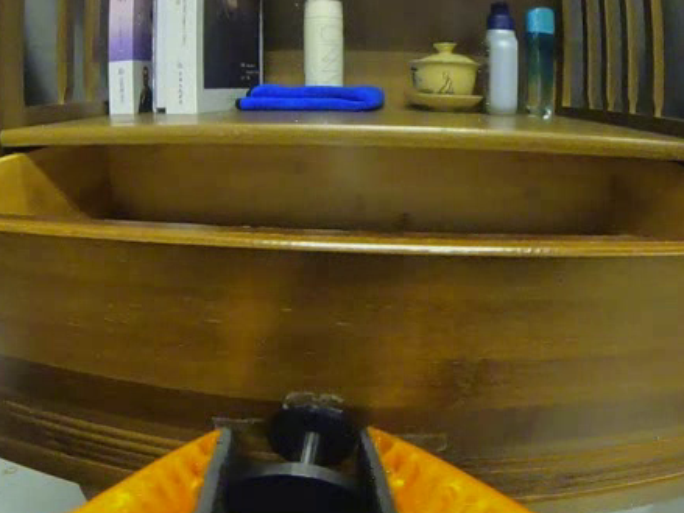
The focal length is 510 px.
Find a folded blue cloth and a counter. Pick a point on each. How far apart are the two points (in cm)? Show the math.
Folded blue cloth: pixel (310, 97), depth ≈ 50.2 cm
Counter: pixel (606, 134), depth ≈ 30.1 cm
Gap in the image plane ≈ 21.3 cm
Depth gap = 50.2 − 30.1 = 20.1 cm
Total distance = √(gap in the image plane² + depth gap²) = √(21.3² + 20.1²) = 29.3 cm
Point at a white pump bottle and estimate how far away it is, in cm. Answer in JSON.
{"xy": [323, 25], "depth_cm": 52.3}
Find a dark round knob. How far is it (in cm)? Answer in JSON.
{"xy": [295, 488], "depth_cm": 11.0}
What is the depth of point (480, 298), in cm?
13.2
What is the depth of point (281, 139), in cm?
31.3
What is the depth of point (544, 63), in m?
0.499
